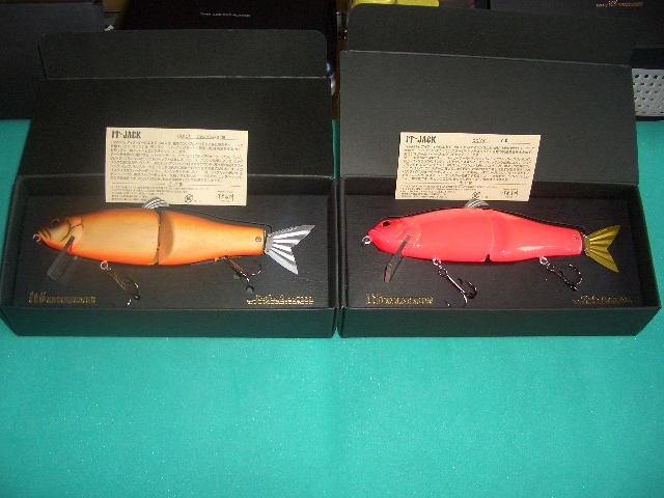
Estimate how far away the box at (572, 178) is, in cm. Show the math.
Edge pixels: (498, 12), (498, 336)
Physical size ≈ 24.5 cm
Apparent size = 336 - 12 = 324 px
Focal length ≈ 670 px
Depth = focal length · physical size / apparent size = 670 · 24.5 / 324 = 50.7 cm
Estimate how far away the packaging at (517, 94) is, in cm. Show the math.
Edge pixels: (486, 10), (486, 337)
Physical size ≈ 24.8 cm
Apparent size = 337 - 10 = 327 px
Depth = focal length · physical size / apparent size = 670 · 24.8 / 327 = 50.8 cm
